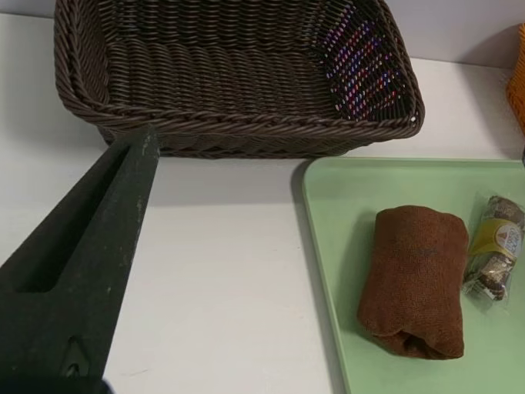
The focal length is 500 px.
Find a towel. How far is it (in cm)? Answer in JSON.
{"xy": [414, 279], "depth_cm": 38.3}
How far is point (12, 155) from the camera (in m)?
0.40
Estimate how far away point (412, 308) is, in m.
0.37
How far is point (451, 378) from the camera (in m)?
0.41
